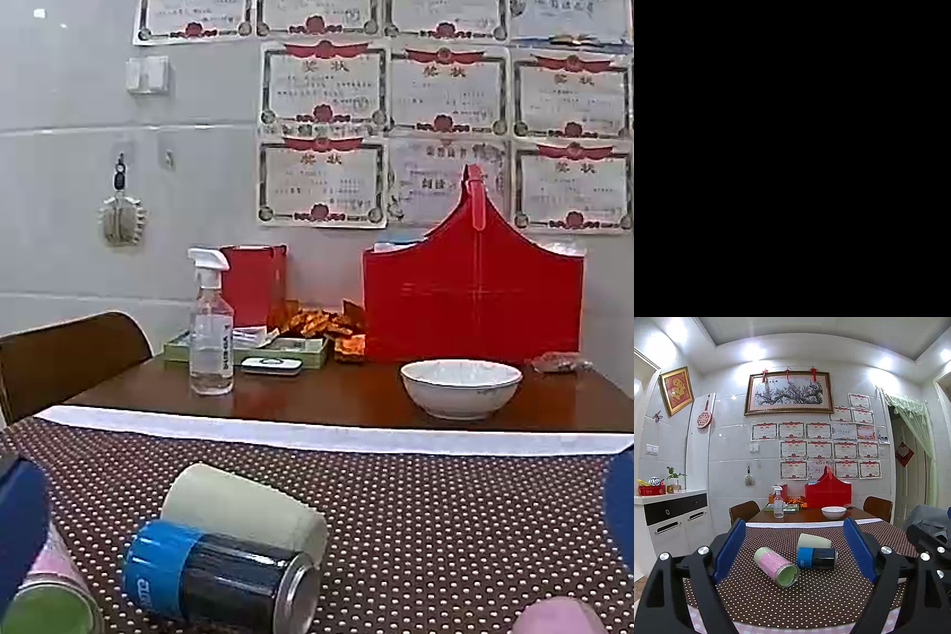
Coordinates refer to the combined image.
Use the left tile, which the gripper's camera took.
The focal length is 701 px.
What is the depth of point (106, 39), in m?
1.516
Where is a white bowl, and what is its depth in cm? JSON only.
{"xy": [460, 387], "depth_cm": 86.8}
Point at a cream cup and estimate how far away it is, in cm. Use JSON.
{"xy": [248, 511], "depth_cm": 45.5}
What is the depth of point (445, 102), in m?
1.430
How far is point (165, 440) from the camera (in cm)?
78.3
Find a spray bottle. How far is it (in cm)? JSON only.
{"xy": [211, 324], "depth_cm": 102.3}
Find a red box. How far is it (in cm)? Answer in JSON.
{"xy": [473, 288], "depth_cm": 124.4}
